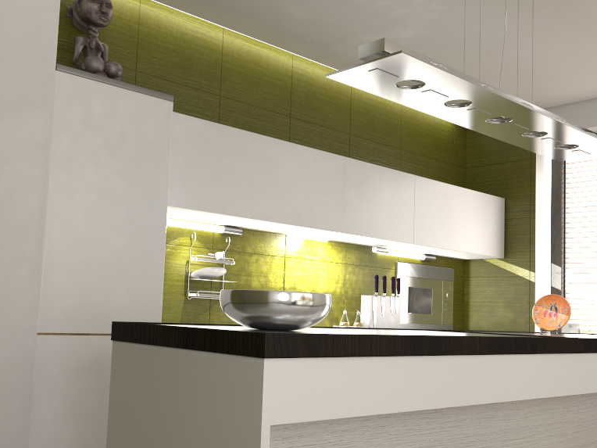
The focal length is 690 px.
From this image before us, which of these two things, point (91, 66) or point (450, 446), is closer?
point (450, 446)

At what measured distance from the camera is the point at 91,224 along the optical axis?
2659 millimetres

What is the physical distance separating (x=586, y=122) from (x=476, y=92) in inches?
101

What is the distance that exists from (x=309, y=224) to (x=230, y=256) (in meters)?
0.46

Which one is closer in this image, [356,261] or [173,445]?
[173,445]

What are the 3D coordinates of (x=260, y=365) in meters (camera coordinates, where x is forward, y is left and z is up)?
(1.47, 0.08, -0.30)

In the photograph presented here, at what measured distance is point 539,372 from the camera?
227 centimetres

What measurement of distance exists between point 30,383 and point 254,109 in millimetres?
2043

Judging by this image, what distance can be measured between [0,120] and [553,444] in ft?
7.92

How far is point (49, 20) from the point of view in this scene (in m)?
2.60

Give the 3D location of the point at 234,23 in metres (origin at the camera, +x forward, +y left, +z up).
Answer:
(3.64, 0.33, 1.04)

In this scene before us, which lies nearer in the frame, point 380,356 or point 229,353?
point 229,353

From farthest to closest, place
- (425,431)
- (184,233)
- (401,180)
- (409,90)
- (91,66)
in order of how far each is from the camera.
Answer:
1. (401,180)
2. (184,233)
3. (91,66)
4. (409,90)
5. (425,431)

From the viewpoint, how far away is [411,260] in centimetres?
483

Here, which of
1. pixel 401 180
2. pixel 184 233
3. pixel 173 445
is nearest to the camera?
pixel 173 445

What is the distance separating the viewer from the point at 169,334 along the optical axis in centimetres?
172

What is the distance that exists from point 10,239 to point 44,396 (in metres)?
0.59

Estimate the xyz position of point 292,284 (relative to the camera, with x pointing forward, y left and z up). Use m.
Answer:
(4.03, 0.03, -0.35)

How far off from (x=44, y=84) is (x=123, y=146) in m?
0.39

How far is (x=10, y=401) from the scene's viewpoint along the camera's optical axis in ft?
7.83

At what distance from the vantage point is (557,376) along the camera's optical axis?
235 centimetres

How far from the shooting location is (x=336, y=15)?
3515 mm

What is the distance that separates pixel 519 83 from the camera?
445 cm
